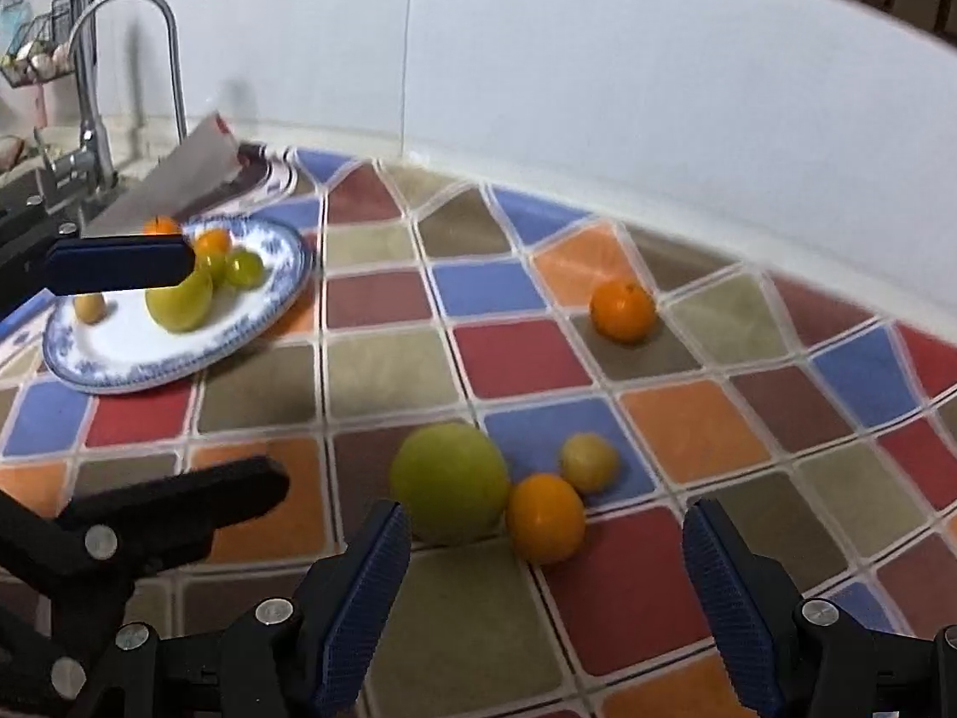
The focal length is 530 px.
The orange seen at x=545, y=515 vs the small yellow fruit seen at x=588, y=461, which is nearer the lens?
Answer: The orange.
In the real world, how wide is the orange seen at x=545, y=515? I need it in m. Round it.
Answer: 0.03 meters.
If you measured straight from the plate seen at x=123, y=353 to the orange seen at x=545, y=515 with a ruler, what would you get? I need it in m. Round it.
Answer: 0.28 meters.
